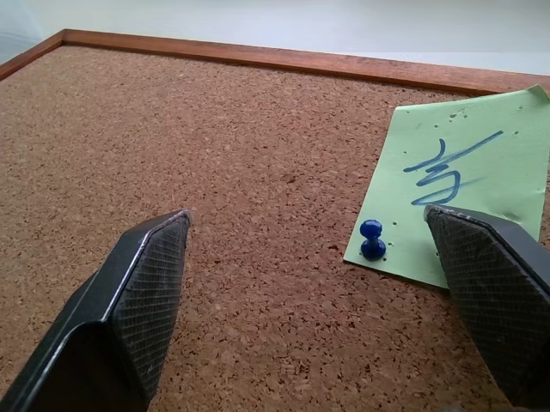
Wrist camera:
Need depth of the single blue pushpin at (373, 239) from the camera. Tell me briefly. 10.1 cm.
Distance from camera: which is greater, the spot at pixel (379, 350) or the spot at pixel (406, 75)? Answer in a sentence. It's the spot at pixel (406, 75).
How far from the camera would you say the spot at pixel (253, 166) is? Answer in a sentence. I'd estimate 13.9 cm.
